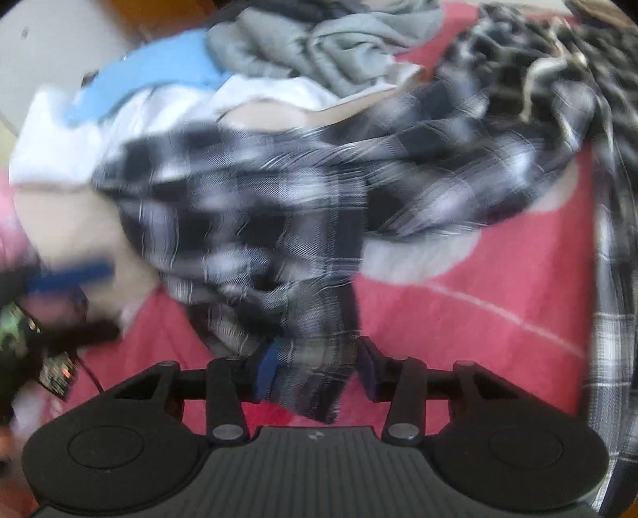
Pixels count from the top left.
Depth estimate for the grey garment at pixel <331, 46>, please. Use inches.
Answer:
11.7 in
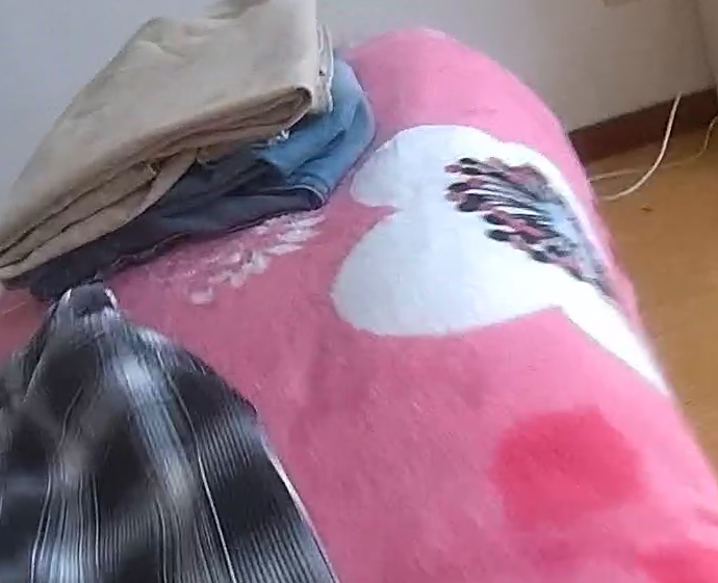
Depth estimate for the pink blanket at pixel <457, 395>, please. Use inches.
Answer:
10.1 in
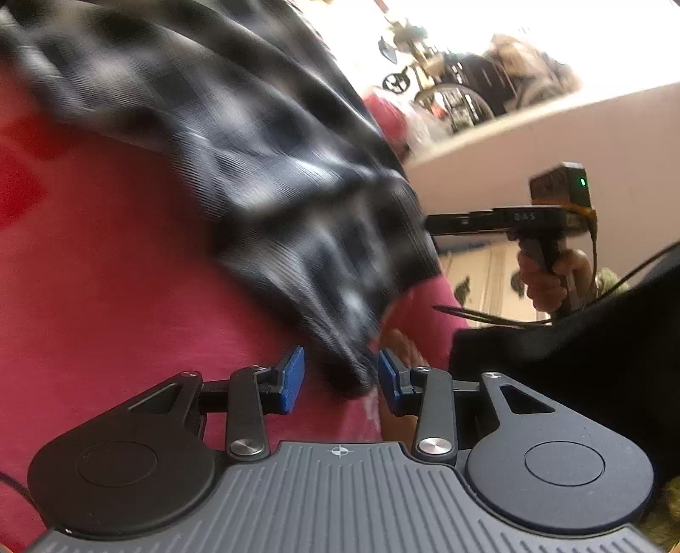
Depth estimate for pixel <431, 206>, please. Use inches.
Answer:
51.6 in
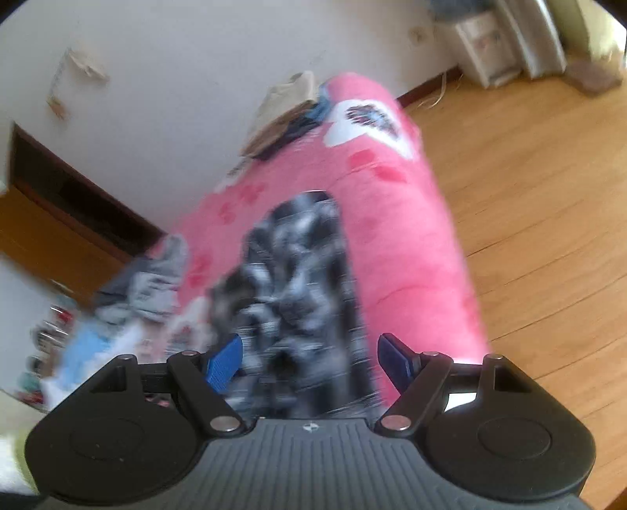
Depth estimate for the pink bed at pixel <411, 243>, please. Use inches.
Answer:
11.4 in
